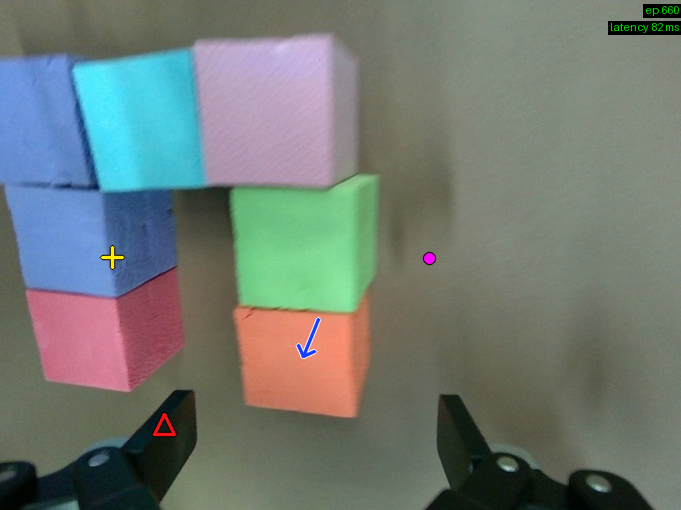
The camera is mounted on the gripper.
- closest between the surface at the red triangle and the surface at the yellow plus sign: the surface at the red triangle
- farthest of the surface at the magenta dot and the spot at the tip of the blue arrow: the surface at the magenta dot
